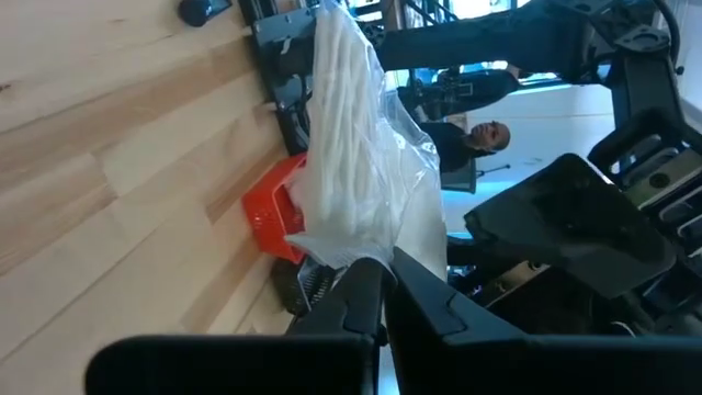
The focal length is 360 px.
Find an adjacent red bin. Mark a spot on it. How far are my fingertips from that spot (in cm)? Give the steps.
Where the fingertips would meet: pixel (386, 262), depth ≈ 11.0 cm
Adjacent red bin: pixel (274, 215), depth ≈ 45.3 cm
Ahead = object depth − fingertip depth = 45.3 − 11.0 = 34.3 cm
Right of the fingertips ≈ -11.0 cm
Down from the fingertips ≈ 0.0 cm
Total distance = √(ahead² + right² + down²) = √(34.3² + (-11.0)² + 0.0²) = 36.0 cm
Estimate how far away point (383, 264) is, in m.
0.090
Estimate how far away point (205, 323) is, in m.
0.393
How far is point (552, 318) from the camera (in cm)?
17.5
